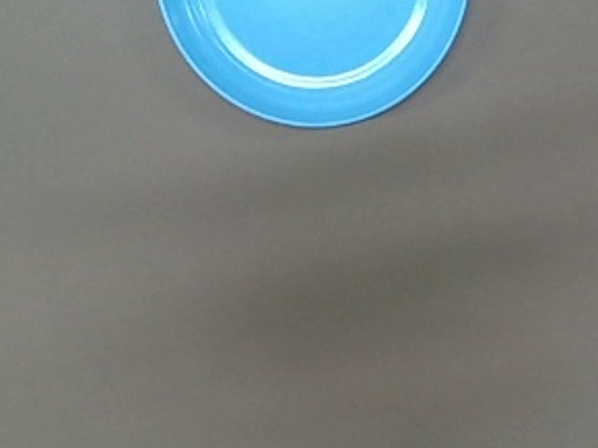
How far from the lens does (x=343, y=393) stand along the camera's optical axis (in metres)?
0.610

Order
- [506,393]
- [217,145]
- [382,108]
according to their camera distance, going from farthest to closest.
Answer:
[506,393], [217,145], [382,108]

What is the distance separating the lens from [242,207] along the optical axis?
572 millimetres

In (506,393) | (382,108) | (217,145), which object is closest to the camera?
(382,108)

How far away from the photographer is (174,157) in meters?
0.565

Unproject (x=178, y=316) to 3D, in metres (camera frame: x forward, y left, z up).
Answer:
(0.600, 0.088, -0.068)

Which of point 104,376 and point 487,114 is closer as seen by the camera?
point 487,114

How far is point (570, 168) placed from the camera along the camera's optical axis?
0.548 meters

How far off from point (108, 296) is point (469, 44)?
12.37 inches

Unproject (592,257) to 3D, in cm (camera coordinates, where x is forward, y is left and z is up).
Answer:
(56.6, -21.4, -2.4)

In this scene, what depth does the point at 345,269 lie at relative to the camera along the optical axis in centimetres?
58.1

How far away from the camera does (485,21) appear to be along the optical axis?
52.4cm

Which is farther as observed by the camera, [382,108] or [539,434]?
[539,434]

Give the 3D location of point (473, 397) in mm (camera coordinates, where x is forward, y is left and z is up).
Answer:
(604, -134, -133)

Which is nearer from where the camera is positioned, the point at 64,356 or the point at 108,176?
the point at 108,176

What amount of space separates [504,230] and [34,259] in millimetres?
339

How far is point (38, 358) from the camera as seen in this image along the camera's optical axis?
0.618 metres

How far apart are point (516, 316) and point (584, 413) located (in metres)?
0.101

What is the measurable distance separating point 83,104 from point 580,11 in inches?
13.43

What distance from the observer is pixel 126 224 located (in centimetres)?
58.1

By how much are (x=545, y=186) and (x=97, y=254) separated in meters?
0.324

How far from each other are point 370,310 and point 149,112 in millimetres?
210

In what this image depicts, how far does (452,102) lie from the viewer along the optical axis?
1.774ft
